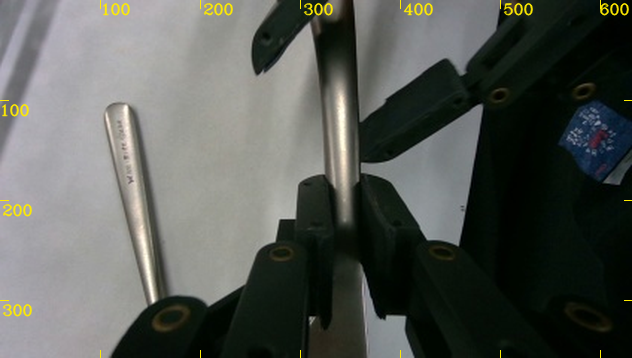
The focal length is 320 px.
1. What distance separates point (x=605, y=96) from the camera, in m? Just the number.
0.233
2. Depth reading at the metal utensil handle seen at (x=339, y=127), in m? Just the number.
0.090
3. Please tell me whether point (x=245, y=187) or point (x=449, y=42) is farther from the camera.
point (x=449, y=42)
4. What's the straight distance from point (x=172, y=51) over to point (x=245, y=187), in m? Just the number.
0.075
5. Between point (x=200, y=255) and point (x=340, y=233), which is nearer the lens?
point (x=340, y=233)
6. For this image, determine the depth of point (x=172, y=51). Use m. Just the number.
0.156
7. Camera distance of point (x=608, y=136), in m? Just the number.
0.229
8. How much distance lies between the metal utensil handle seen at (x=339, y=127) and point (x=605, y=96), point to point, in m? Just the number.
0.253
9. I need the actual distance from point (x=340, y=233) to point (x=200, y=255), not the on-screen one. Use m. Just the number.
0.087
